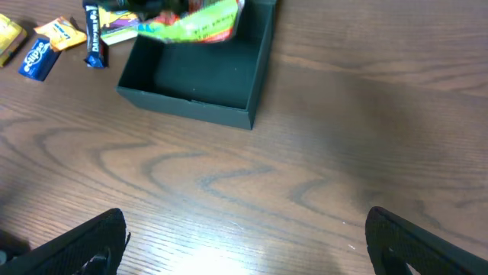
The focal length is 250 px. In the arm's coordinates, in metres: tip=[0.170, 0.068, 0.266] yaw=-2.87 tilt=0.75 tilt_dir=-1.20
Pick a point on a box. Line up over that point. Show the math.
Box: pixel (197, 81)
Spot straight below the gripper: (259, 220)
Gap right in the picture ≈ -0.106 m
Gap up in the picture ≈ 0.229 m
Picture right, in the arm's axes = (cos(yaw), sin(yaw)) = (cos(-2.87), sin(-2.87)) = (-0.963, -0.268)
Picture up, in the arm's axes = (-sin(yaw), cos(yaw)) = (0.268, -0.963)
Move = gap right × picture right + gap up × picture up = -0.106 × (-0.963, -0.268) + 0.229 × (0.268, -0.963) = (0.163, -0.192) m
New position = tip + move = (0.170, 0.068) + (0.163, -0.192) = (0.333, -0.124) m
Distance to move = √(0.163² + (-0.192)²) = 0.252 m
Already lined up (within 0.02 m)? 0.252 ≥ 0.02, so no
